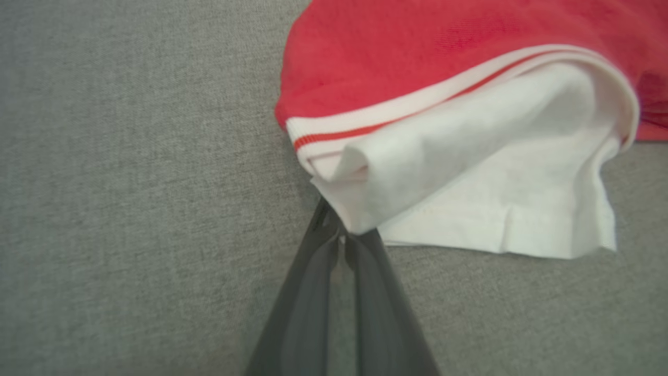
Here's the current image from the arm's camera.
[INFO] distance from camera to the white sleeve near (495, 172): 102 mm
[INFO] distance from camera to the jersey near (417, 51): 93 mm
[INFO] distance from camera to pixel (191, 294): 87 mm
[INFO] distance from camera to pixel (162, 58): 116 mm
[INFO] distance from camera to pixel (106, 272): 87 mm
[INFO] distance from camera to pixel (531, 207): 102 mm
